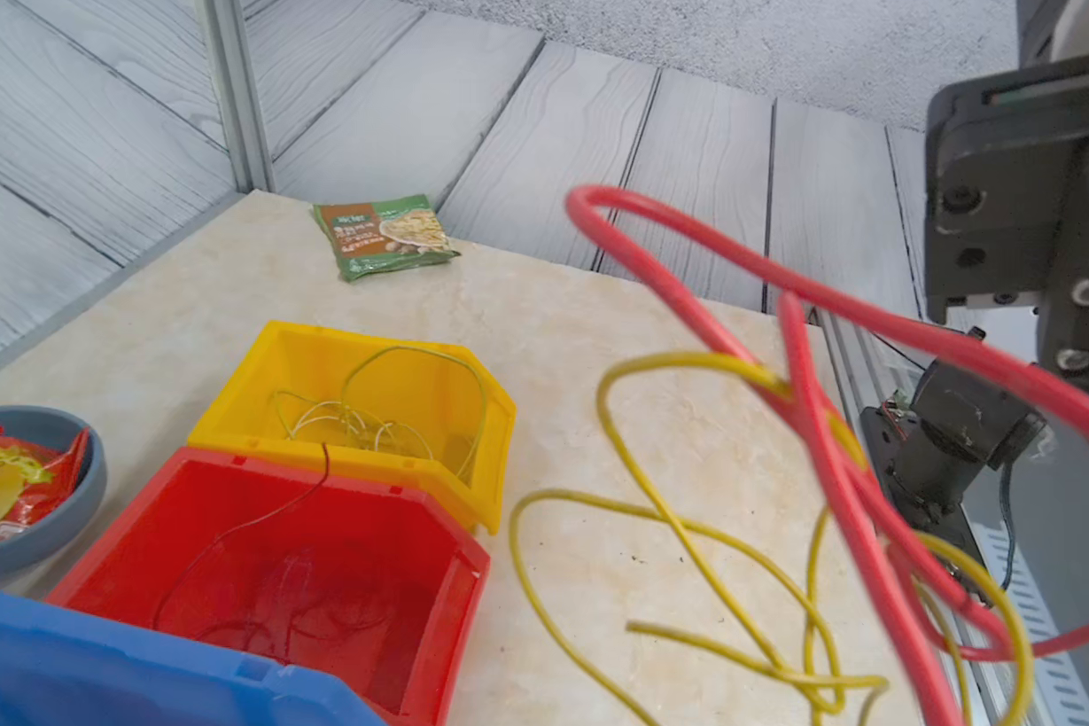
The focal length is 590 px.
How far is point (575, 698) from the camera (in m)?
0.353
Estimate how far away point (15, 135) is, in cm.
45.6
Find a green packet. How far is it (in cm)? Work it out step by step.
Location: (383, 238)
Edge pixels: (331, 243), (438, 221)
Apparent span = √((438 − 331)² + (243 − 221)²) = 109 px
Actual span ≈ 11.8 cm
Distance = focal length × actual span ÷ apparent span = 590 × 11.8 ÷ 109 = 63.9 cm
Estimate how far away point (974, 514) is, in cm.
52.8
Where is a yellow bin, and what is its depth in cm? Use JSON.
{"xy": [413, 415], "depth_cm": 45.9}
